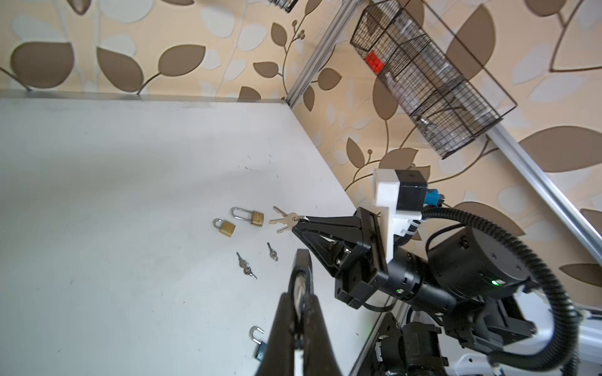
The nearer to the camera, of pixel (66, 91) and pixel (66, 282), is pixel (66, 282).
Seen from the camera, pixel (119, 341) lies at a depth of 28 cm.
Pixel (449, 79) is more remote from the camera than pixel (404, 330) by 9 cm.
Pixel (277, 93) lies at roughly 80 cm from the camera.
